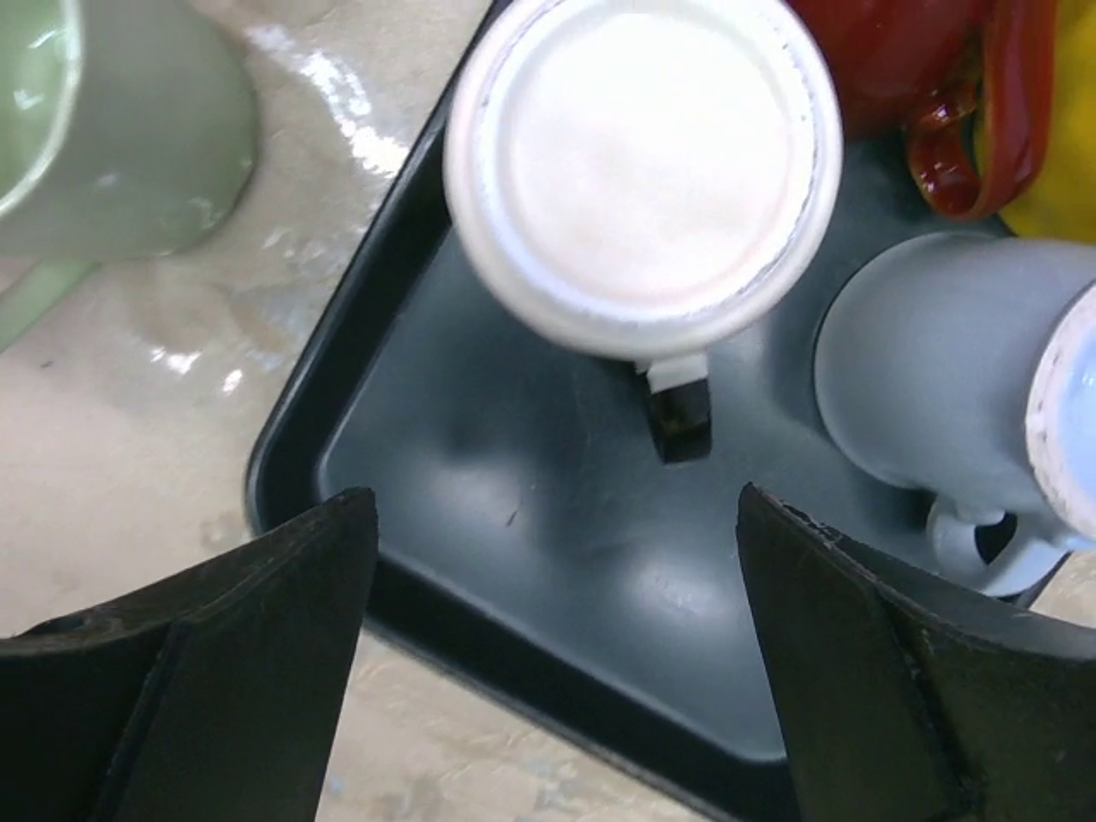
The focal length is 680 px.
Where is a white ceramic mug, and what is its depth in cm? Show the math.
Pixel: (643, 163)
Edge pixels: (446, 196), (836, 196)
Size in pixels = 836 − 446 = 390 px
Actual size ≈ 8.1 cm
Depth = focal length × actual size / size in pixels = 680 × 8.1 / 390 = 14.1 cm
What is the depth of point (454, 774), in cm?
25.8
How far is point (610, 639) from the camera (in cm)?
24.6
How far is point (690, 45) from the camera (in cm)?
13.2
